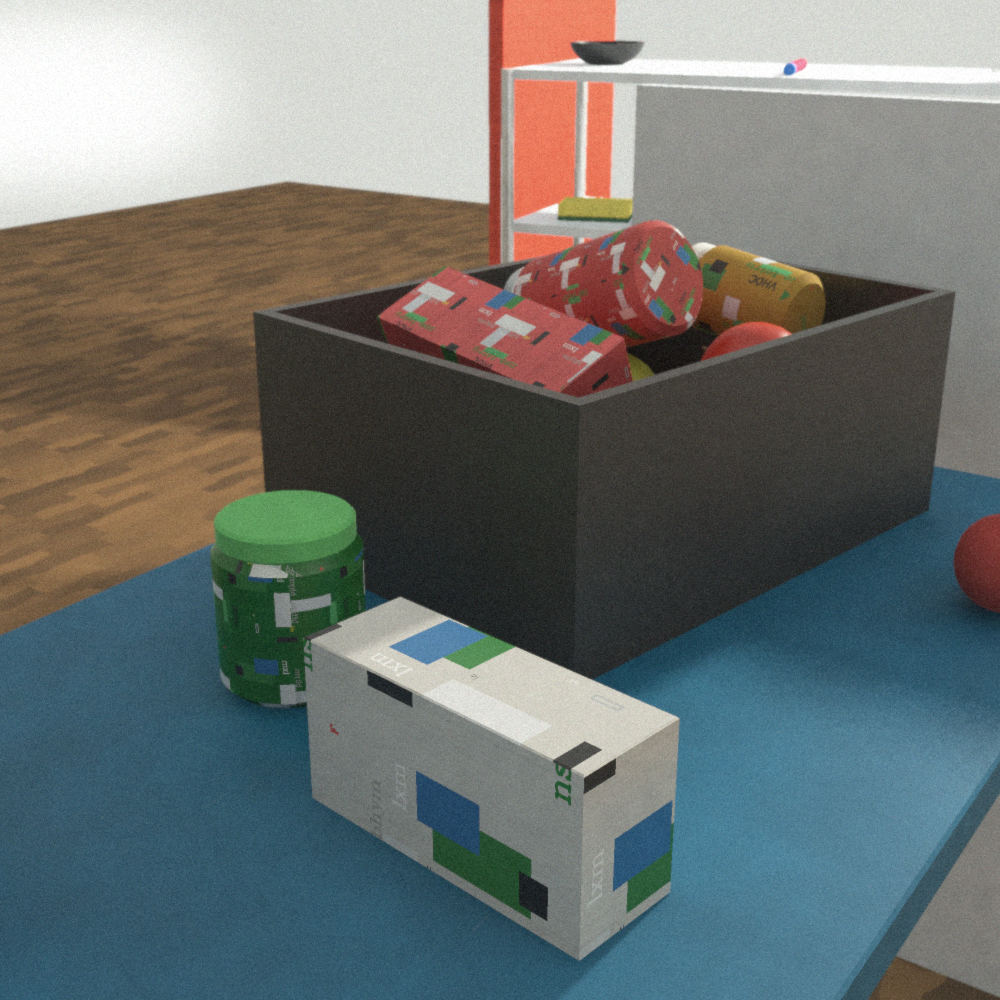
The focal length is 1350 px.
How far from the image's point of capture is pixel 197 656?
2.675 feet

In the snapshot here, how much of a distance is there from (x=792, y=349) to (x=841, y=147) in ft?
1.582

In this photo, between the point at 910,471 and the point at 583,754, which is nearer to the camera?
the point at 583,754

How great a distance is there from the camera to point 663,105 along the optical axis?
133.9 cm

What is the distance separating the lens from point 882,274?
4.140 ft

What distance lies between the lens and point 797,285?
983 mm

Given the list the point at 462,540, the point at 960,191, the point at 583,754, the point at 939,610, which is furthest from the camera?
the point at 960,191

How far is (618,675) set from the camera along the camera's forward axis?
2.603 feet

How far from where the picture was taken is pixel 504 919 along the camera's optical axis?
58.8 cm

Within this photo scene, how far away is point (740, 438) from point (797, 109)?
0.555m

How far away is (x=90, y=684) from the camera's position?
2.569ft

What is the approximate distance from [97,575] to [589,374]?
177.2 cm

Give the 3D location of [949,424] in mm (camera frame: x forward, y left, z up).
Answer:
(1267, -420, 71)

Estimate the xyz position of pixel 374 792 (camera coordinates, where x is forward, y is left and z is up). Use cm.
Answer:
(63.4, 5.9, -13.7)

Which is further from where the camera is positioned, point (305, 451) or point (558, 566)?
point (305, 451)

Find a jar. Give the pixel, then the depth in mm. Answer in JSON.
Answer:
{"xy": [620, 282], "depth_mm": 927}

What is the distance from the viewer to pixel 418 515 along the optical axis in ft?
2.762

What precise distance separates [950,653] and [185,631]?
47.0 cm
